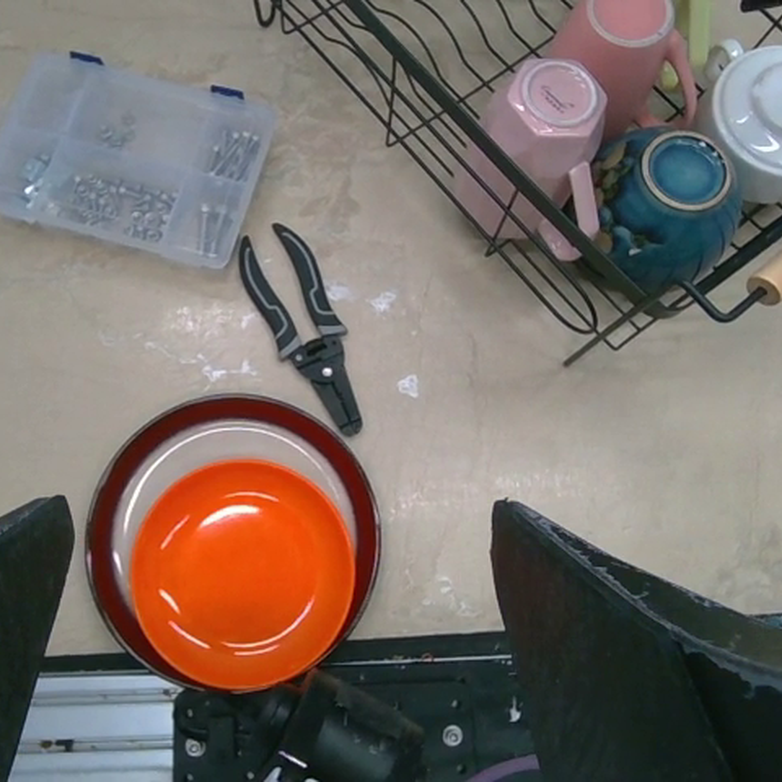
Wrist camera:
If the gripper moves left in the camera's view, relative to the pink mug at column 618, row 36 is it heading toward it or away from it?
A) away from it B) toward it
A
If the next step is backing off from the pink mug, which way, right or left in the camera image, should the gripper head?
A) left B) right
A
